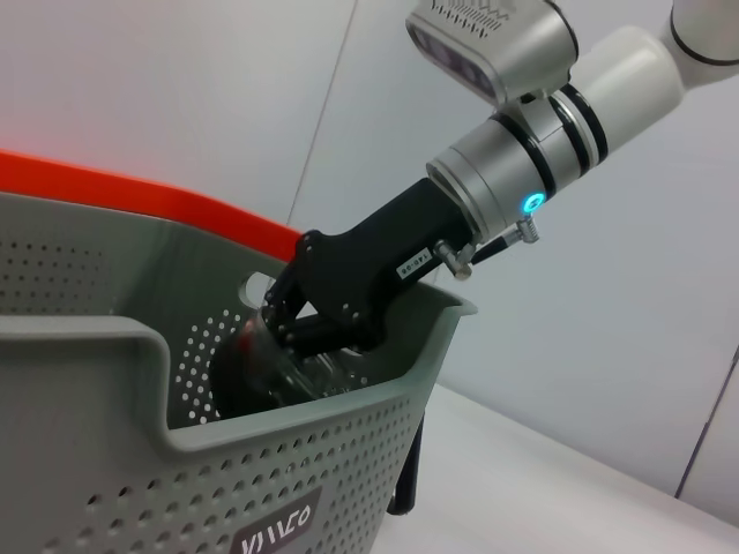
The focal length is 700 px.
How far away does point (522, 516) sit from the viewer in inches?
24.39

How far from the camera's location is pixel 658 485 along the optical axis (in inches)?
33.36

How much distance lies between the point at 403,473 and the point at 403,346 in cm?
11.2

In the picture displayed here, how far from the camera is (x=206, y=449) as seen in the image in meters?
0.210

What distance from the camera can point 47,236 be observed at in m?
0.436

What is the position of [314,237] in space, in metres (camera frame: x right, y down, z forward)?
(-0.027, -0.026, 0.413)

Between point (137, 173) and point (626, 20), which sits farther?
point (626, 20)

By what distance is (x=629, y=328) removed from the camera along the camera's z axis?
0.866 metres

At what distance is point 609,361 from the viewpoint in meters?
0.877

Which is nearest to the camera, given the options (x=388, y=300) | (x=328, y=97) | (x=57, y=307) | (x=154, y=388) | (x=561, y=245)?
(x=154, y=388)

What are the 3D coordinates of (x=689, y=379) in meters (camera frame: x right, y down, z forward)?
(0.386, 0.115, 0.835)

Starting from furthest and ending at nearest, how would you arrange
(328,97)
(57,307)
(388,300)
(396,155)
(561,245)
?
(561,245), (396,155), (328,97), (57,307), (388,300)

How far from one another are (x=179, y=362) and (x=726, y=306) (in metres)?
0.632

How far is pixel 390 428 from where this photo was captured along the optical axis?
1.170 feet

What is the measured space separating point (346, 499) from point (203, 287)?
23.0 centimetres

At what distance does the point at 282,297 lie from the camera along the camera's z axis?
0.422 metres

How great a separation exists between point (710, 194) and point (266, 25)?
56.4 cm

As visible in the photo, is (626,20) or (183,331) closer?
(183,331)

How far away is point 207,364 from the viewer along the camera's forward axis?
0.513m

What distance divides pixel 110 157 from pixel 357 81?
285mm

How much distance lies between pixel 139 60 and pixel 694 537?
26.38 inches

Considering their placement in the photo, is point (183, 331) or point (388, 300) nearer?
point (388, 300)

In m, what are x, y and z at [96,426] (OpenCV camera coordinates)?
(-0.066, 0.036, 0.178)
